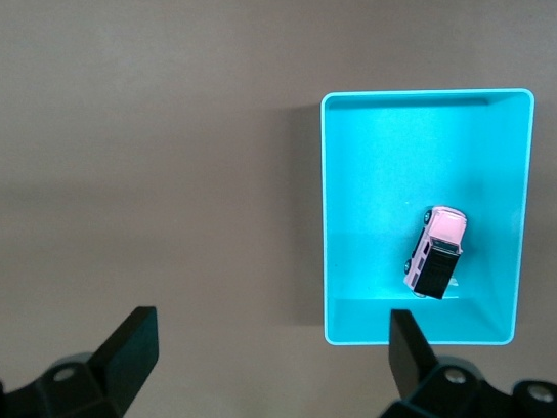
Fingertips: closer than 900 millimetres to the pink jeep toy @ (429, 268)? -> Yes
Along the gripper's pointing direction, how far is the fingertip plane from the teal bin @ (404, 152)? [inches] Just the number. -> 16.0
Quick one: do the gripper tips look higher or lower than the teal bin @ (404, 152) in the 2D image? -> Lower
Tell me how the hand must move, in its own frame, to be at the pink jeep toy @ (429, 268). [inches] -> 7.4 right, 4.5 down and 14.5 forward
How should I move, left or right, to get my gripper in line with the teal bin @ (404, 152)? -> right
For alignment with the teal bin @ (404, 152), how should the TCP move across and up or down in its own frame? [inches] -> 6.3 right and 1.7 up
